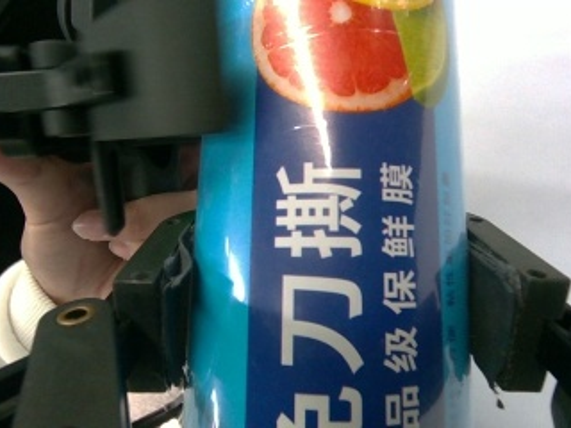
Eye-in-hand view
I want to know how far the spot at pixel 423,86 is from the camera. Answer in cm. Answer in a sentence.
Looking through the camera, the spot at pixel 423,86 is about 7.2 centimeters away.

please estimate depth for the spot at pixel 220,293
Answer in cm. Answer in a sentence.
The spot at pixel 220,293 has a depth from the camera of 7.2 centimeters.

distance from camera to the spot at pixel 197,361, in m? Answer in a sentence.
From where the picture was taken, the spot at pixel 197,361 is about 0.075 meters away.

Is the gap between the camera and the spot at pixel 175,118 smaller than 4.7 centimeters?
no

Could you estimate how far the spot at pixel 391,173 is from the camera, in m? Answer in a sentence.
The spot at pixel 391,173 appears at a camera distance of 0.069 meters.

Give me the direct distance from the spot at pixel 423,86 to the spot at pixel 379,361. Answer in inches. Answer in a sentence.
Between the spot at pixel 423,86 and the spot at pixel 379,361, the distance is 2.0 inches.

